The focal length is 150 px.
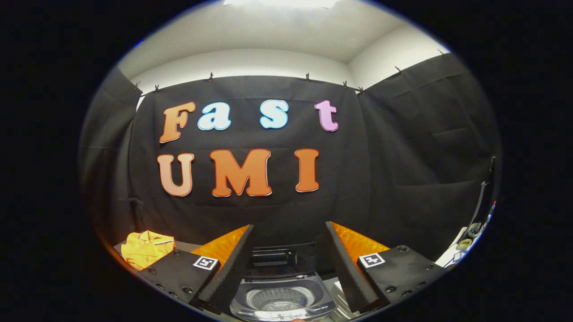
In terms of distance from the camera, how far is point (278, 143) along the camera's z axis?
918 mm

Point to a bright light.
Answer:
[280,3]

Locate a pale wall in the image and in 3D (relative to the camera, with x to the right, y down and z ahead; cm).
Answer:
(251,60), at (-39.6, -124.3, 106.6)

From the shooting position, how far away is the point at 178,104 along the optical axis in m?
0.807

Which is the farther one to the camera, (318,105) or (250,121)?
(318,105)

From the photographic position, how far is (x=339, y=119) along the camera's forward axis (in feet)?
3.547

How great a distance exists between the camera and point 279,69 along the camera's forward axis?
3.717ft

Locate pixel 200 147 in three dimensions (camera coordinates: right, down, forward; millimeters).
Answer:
(-581, -146, 815)

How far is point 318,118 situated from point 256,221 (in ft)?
3.018

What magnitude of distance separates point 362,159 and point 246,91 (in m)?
1.087

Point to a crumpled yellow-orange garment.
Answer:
(145, 248)

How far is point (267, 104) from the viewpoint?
3.142 ft

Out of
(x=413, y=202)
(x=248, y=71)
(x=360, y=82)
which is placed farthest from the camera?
(x=360, y=82)

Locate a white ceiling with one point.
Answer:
(286,27)

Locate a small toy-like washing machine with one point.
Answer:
[282,299]

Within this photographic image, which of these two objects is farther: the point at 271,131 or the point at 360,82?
the point at 360,82

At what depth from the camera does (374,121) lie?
105.9cm

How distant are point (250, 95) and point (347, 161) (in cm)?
91.7

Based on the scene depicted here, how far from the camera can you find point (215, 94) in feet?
2.924

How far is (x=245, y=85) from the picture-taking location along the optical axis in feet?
3.126

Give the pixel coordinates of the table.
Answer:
(186, 244)

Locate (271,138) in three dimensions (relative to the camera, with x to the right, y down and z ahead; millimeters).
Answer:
(-117, -209, 913)

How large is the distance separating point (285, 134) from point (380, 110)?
86.3 centimetres
